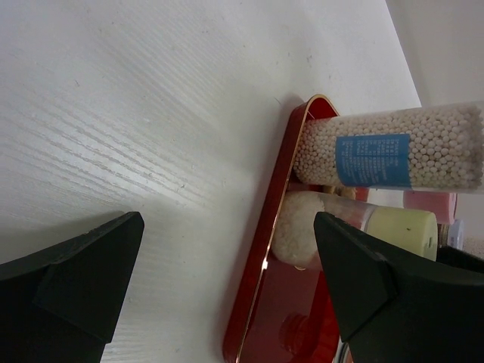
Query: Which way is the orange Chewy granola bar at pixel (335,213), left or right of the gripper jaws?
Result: This image doesn't seem to have an orange Chewy granola bar in it.
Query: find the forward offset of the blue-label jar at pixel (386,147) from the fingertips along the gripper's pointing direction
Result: 64 mm
